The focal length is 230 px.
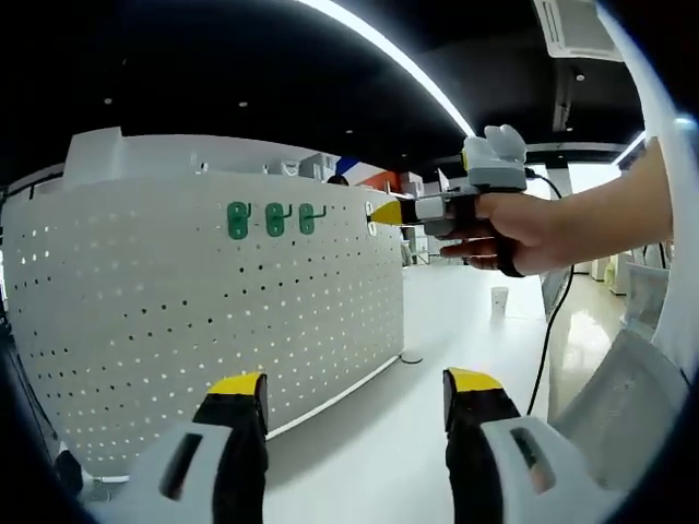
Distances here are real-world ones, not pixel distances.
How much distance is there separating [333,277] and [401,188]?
465.3 cm

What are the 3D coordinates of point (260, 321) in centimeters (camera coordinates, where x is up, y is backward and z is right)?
(-6.9, -27.1, -11.7)

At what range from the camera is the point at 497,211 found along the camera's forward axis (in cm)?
17.9

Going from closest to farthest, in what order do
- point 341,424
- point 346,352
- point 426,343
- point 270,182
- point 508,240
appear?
point 508,240, point 270,182, point 341,424, point 346,352, point 426,343

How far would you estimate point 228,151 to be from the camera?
91.88 inches

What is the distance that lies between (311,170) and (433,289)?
90.37 inches

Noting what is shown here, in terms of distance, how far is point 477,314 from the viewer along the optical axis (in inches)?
27.75

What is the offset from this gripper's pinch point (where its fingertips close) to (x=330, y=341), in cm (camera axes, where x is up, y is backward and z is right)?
(-6.8, -23.3, -3.4)

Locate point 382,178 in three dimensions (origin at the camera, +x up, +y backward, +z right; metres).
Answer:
(1.815, -4.492, 0.607)

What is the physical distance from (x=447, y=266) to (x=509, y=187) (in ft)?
6.072

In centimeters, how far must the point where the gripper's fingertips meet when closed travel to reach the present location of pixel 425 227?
16.7

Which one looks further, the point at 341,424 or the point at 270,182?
the point at 341,424

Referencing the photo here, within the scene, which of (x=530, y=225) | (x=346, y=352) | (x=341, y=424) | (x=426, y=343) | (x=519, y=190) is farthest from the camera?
(x=426, y=343)

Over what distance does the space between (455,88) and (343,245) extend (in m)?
3.334

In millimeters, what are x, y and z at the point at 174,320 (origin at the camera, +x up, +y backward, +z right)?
(-58, -190, -193)

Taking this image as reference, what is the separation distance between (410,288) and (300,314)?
3.226 ft

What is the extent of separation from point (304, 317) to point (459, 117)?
3.279 metres

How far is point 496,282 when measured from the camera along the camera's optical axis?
1.141m

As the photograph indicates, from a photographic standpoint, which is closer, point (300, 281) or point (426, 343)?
point (300, 281)

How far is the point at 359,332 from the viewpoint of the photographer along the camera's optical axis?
40.9 cm

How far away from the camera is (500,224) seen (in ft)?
0.596

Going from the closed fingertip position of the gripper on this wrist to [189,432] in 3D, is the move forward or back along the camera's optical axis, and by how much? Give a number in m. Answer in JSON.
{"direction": "back", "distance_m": 0.082}

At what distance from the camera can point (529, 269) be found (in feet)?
0.602

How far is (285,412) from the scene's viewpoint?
292 millimetres

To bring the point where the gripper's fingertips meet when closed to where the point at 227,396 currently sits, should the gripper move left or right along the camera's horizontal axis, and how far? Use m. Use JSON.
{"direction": "left", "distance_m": 0.047}

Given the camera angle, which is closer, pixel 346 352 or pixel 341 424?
pixel 341 424

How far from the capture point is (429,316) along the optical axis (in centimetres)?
77.1
